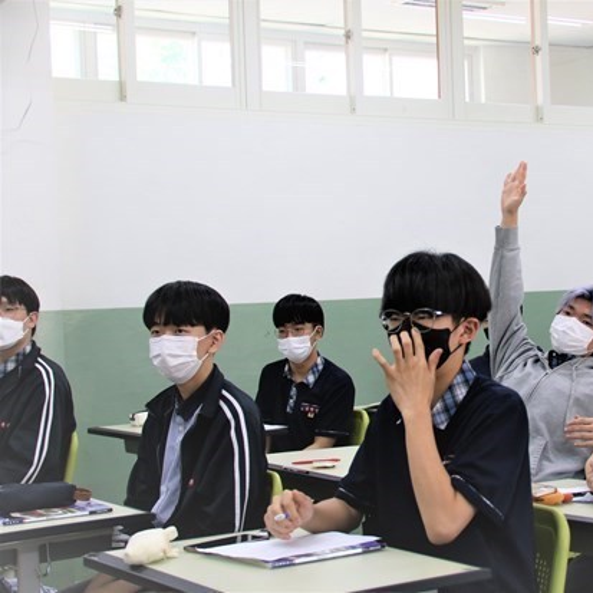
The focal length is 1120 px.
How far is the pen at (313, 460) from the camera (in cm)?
391.6
